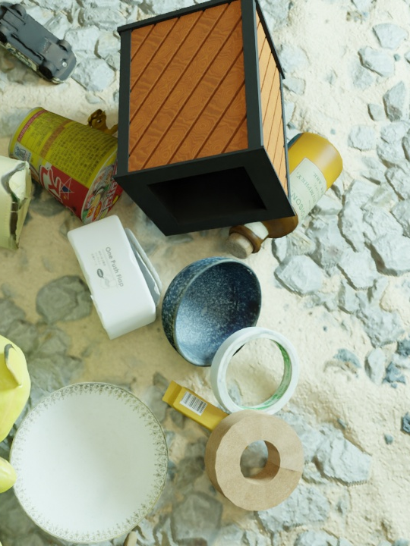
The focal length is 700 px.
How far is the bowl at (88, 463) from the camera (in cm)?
66.4
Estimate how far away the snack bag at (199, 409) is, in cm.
70.9
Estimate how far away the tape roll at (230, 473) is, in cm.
68.4
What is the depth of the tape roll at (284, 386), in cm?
70.9
